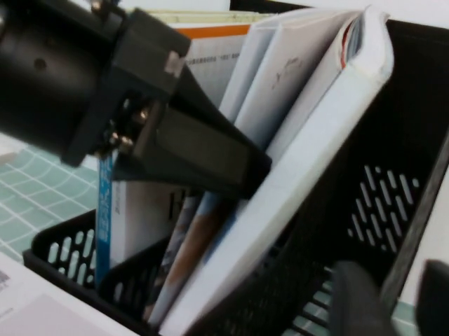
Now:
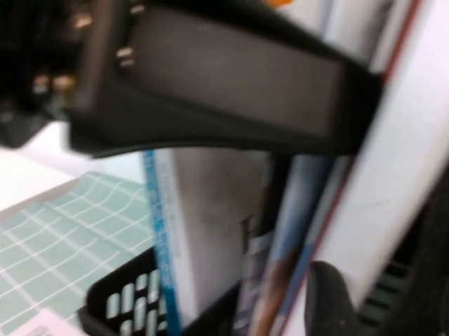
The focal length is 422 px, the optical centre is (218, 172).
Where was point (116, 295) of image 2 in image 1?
[57, 245]
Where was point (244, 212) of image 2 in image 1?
[173, 186]
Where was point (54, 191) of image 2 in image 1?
out of view
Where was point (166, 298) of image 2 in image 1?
[100, 250]
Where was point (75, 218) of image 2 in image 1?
[12, 187]
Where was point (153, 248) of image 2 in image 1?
[93, 211]
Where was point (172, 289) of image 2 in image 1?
[107, 241]
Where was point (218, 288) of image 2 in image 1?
[145, 243]
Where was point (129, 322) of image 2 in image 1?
[64, 269]
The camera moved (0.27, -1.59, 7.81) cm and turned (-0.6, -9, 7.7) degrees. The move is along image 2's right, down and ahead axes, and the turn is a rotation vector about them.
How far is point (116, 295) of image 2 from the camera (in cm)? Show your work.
Same point in image 1: (57, 245)
Lens distortion: small
Corrected for the turn = (57, 245) rotated by (0.6, 9, -7.7) degrees = (139, 253)
Parallax in y = 253 - 295 = -42 px
Pixels from centre = 253 - 172 = 81 px
Depth = (focal length * move down - pixels from centre * move ahead) / parallax = (422 * (-1.59) - 81 * 7.81) / (-42) = (-670.98 - 632.61) / (-42) = -1303.59 / (-42) = 31.0 cm
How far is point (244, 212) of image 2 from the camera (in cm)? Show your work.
Same point in image 1: (173, 186)
Lens distortion: small
Corrected for the turn = (173, 186) rotated by (0.6, 9, -7.7) degrees = (241, 183)
Parallax in y = 183 - 212 = -29 px
Pixels from centre = 183 - 172 = 11 px
Depth = (focal length * move down - pixels from centre * move ahead) / parallax = (422 * (-1.59) - 11 * 7.81) / (-29) = (-670.98 - 85.91) / (-29) = -756.89 / (-29) = 26.1 cm
